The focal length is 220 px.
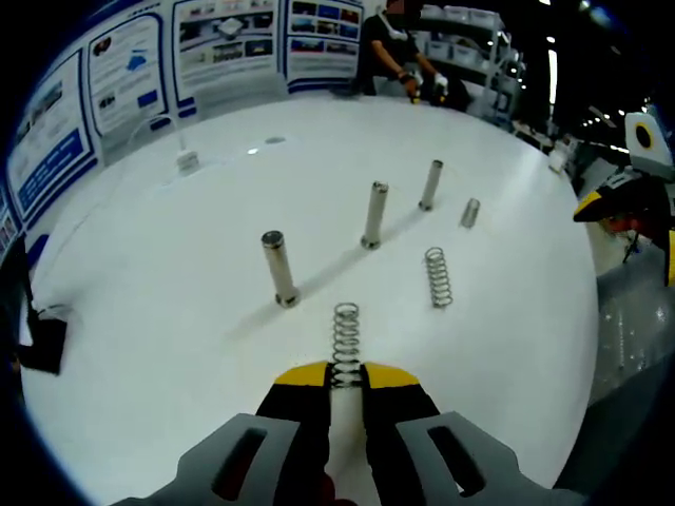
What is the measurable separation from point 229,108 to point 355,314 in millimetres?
983

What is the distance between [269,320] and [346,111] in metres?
0.707

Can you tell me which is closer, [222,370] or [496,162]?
[222,370]

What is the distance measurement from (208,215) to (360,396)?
225mm

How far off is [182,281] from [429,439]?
193 millimetres

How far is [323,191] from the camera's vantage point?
0.246 m

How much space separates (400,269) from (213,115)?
961 mm

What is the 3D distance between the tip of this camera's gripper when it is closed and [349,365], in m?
0.007

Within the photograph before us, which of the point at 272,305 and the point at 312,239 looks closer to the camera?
the point at 272,305

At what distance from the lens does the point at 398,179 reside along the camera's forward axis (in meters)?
0.279

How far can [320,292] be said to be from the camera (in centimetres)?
15.6

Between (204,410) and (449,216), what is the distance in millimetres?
283

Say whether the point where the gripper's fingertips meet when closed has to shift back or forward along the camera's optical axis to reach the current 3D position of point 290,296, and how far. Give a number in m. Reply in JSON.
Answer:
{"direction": "forward", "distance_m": 0.028}

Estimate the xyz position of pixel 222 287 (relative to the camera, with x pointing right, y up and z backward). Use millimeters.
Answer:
(-91, -22, -153)

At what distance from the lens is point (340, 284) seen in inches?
6.35

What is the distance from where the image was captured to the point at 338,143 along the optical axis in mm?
365

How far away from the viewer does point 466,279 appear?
169mm

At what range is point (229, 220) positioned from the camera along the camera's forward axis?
0.674 feet

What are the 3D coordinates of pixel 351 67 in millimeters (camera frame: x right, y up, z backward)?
(119, 2156, -1856)

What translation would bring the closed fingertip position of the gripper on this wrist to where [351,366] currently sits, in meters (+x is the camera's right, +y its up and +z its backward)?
(0.003, -0.005, -0.005)

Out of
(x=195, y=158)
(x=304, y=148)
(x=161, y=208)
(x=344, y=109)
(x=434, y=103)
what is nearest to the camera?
(x=161, y=208)

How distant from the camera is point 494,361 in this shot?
119 millimetres

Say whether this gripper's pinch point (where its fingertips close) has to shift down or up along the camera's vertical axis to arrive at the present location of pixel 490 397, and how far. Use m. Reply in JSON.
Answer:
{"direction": "down", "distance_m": 0.033}

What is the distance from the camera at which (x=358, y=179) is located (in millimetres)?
271

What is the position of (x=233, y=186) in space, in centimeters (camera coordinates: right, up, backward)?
(-13.8, 9.2, -25.3)

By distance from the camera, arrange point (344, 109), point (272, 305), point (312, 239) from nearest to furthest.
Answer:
1. point (272, 305)
2. point (312, 239)
3. point (344, 109)

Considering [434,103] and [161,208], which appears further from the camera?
[434,103]
